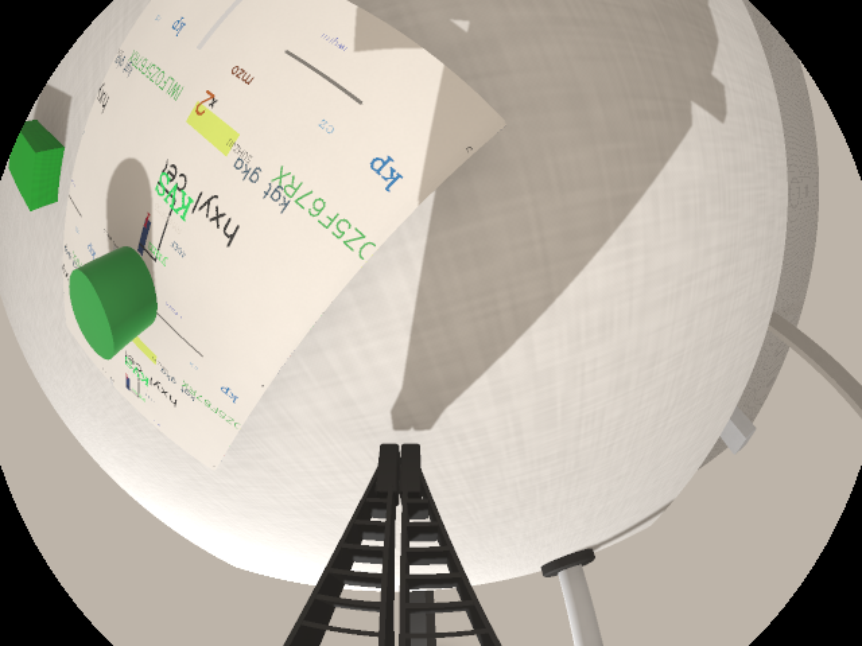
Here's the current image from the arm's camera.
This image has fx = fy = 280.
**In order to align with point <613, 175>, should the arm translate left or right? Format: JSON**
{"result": "right"}

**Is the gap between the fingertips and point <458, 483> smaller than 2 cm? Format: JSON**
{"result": false}

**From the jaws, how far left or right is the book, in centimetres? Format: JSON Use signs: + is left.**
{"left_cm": 3}

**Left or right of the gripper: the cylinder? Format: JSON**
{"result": "left"}

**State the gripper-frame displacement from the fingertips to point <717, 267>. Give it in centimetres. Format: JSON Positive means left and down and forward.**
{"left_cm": -15, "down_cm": -9, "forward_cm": 1}

